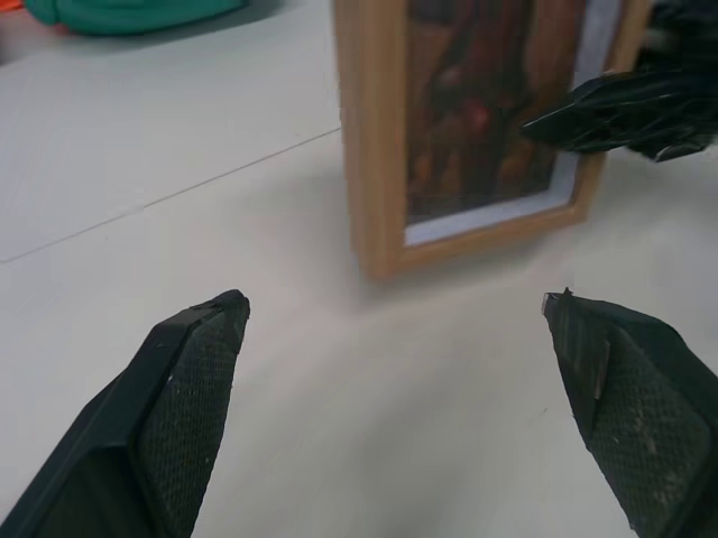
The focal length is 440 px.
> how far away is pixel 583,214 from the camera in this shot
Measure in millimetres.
Roughly 206 millimeters.
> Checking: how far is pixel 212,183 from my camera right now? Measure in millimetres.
Approximately 264 millimeters.
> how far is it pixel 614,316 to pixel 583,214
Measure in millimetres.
Looks like 147 millimeters.
